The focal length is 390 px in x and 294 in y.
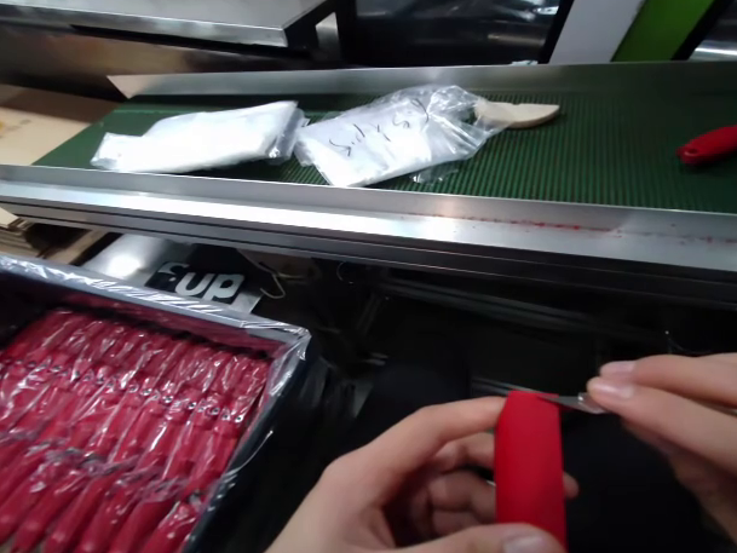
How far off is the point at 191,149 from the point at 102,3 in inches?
16.79

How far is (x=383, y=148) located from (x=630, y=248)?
11.64 inches

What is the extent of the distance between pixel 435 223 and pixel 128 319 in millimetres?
541

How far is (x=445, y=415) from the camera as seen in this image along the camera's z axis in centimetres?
15.3

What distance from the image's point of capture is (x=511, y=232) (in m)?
0.338

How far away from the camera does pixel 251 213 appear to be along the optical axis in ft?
1.481

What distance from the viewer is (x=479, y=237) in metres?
0.340

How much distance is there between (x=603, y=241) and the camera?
12.45 inches

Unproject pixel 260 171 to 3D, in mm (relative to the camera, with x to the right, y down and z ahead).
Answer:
(-135, -180, 485)

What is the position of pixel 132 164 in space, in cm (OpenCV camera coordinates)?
(-30.0, -19.3, 49.6)

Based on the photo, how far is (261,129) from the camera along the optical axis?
1.525ft

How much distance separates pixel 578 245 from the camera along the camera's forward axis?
32.0cm

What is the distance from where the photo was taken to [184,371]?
23.00 inches

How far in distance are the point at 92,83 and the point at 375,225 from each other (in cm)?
94.6

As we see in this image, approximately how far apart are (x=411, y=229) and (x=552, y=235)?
0.414 feet

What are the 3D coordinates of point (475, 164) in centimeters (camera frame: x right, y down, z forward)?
(12.1, -16.8, 41.5)

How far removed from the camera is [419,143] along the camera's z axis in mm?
435

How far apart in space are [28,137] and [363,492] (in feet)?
3.495
